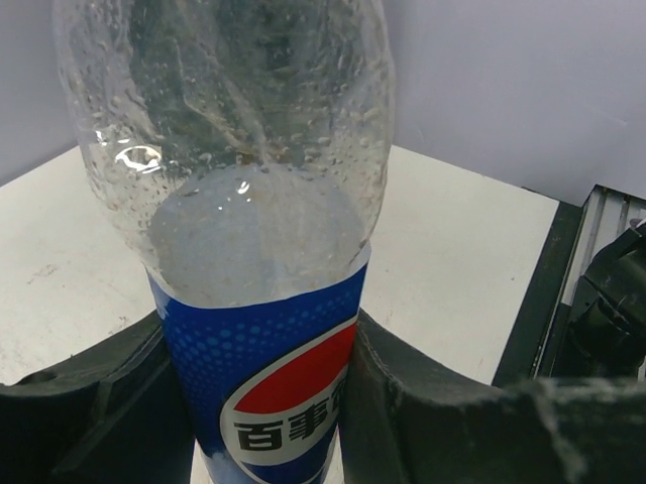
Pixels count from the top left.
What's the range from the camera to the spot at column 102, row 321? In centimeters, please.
45.8
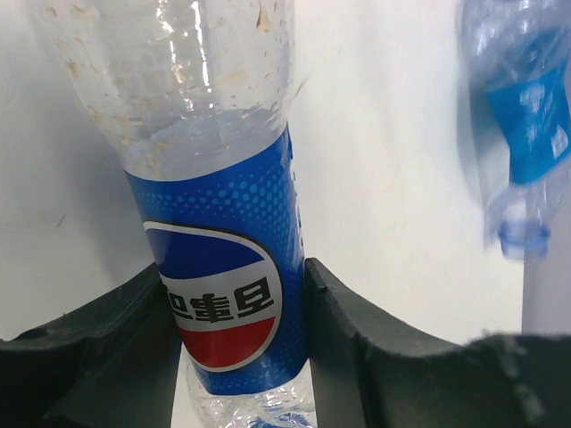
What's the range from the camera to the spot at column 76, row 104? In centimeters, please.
13.0
